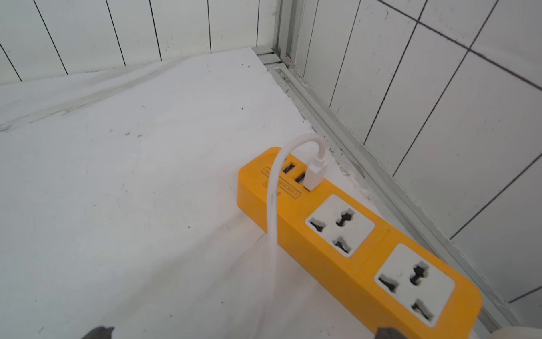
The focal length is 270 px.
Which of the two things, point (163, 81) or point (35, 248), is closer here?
point (35, 248)

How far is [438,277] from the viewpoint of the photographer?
0.15m

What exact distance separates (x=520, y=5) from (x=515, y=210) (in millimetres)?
133

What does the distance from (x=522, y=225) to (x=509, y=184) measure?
29 millimetres

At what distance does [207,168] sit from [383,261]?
0.15 m

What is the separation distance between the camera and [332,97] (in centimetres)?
39.3

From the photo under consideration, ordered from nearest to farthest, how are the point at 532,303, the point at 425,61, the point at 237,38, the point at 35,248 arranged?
1. the point at 35,248
2. the point at 532,303
3. the point at 425,61
4. the point at 237,38

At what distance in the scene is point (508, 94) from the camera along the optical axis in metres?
0.22

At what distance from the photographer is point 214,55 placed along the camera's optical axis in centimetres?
39.7

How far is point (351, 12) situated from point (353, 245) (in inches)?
11.33

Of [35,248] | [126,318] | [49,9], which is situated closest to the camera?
[126,318]

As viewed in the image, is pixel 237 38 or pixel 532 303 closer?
pixel 532 303

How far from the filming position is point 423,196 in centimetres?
28.7

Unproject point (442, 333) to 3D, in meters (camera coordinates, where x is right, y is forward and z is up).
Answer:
(0.083, 0.135, -0.075)

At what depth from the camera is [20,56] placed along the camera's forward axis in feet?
1.05

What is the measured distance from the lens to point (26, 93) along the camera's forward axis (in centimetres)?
30.5

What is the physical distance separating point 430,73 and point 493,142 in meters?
0.08

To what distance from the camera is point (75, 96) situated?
30.6 cm

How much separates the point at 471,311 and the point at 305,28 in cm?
38.8

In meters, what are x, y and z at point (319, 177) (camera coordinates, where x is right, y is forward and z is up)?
(0.033, 0.194, -0.006)

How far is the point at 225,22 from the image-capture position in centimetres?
38.5

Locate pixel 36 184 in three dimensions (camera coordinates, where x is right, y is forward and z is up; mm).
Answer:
(-204, 214, -12)

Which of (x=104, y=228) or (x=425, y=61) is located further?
(x=425, y=61)
